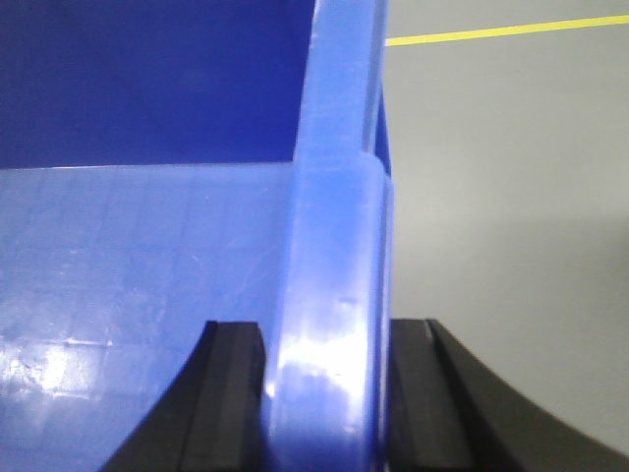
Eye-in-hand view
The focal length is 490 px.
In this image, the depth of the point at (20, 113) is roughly 298 mm.
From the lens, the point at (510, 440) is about 69 mm away.
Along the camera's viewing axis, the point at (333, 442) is 84 mm out.
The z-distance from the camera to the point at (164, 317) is 286 mm.
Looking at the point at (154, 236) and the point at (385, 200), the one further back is the point at (154, 236).
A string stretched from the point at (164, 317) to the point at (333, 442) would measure 223 mm.
